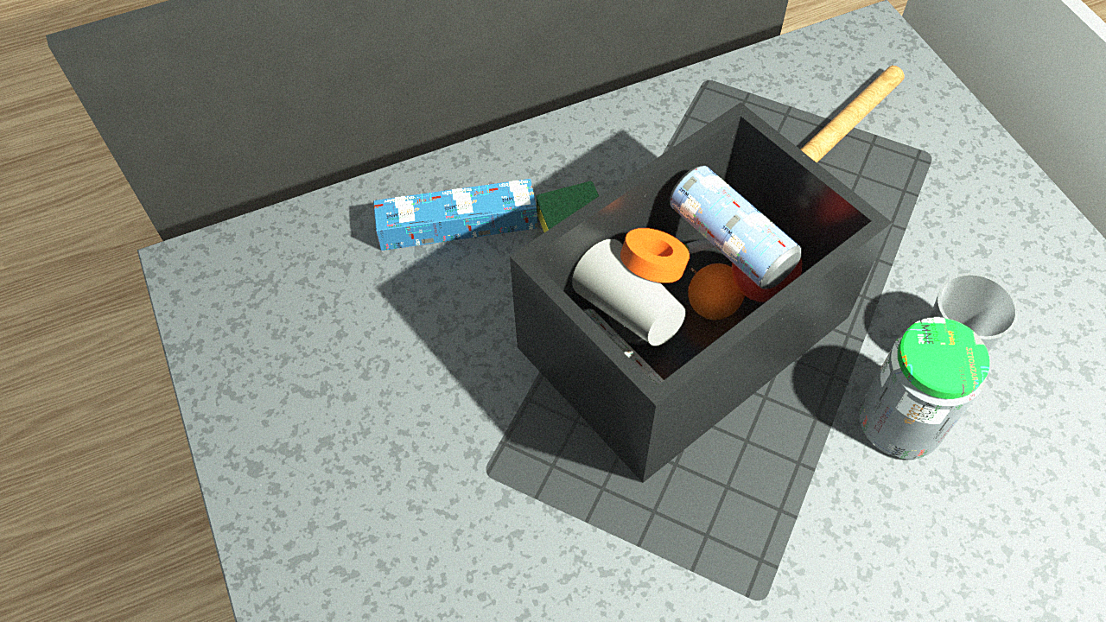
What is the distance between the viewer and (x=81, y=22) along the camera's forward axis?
2.41 meters

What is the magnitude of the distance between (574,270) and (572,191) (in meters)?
0.17

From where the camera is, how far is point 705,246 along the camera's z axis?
1.00 metres

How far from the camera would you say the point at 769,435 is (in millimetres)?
1001

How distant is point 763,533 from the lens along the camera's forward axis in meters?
0.95

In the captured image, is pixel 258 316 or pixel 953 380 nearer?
pixel 953 380

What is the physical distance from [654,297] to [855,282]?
0.21 meters

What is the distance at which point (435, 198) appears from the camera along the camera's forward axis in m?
1.12

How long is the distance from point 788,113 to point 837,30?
16.9 centimetres

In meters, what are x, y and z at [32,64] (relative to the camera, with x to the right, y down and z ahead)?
(-1.229, -0.582, 2.337)

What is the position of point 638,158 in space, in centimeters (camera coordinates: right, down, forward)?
(10.4, -18.4, 119.6)

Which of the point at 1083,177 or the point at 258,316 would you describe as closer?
the point at 258,316

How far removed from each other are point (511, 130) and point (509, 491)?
0.47 m

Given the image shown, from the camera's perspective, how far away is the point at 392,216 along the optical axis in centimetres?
110.5

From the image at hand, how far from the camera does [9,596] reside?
1.67m

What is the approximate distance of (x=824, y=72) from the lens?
1.27 metres

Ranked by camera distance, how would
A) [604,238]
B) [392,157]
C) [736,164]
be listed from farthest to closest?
[392,157], [736,164], [604,238]

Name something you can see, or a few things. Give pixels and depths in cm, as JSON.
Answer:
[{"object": "cup", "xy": [626, 294], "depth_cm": 94.6}, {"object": "jar", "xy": [924, 387], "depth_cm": 87.4}]
